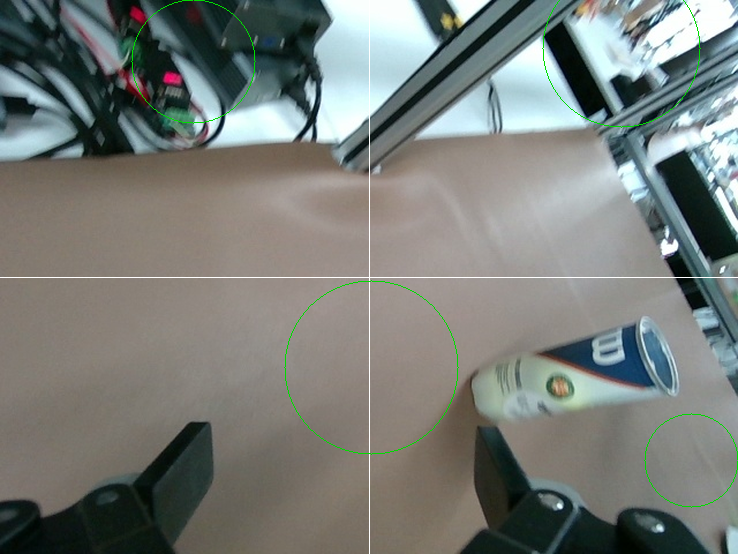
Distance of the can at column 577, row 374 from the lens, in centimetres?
45.7 centimetres.
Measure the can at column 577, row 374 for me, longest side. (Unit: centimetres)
21.9 centimetres.
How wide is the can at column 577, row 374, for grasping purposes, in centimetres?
6.9 centimetres.
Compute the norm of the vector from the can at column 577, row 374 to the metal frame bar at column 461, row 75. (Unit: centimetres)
31.9 centimetres.
